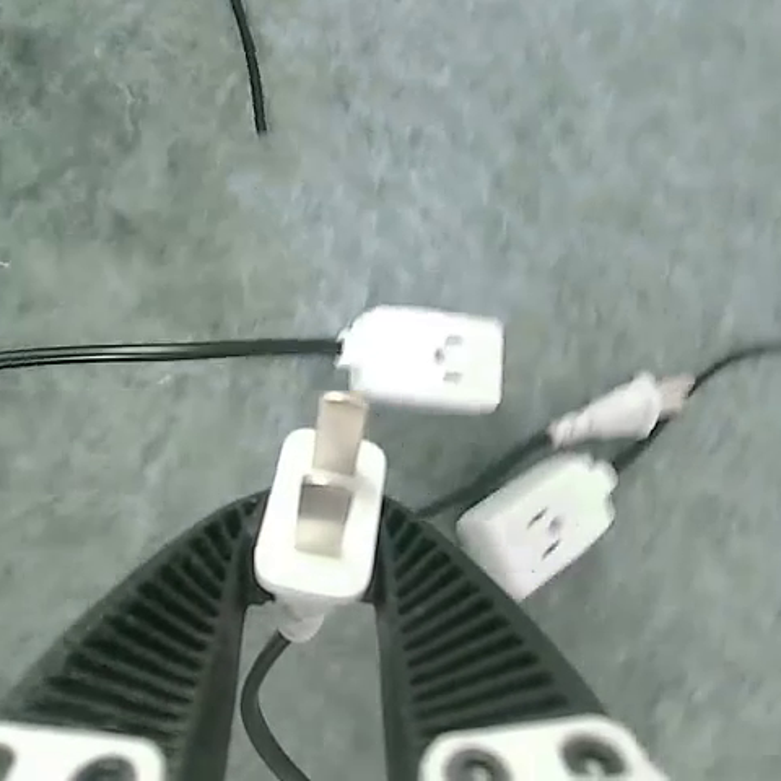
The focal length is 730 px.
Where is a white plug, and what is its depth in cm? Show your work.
Position in the image: (536, 524)
Endpoints: (516, 479), (574, 558)
Span in the image = √((574 - 516)² + (558 - 479)²) = 98 px
True span ≈ 3.3 cm
Depth = focal length · true span / span in the image = 730 · 3.3 / 98 = 24.6 cm
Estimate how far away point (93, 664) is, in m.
0.084
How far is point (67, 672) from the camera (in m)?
0.081
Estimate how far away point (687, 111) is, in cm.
30.8
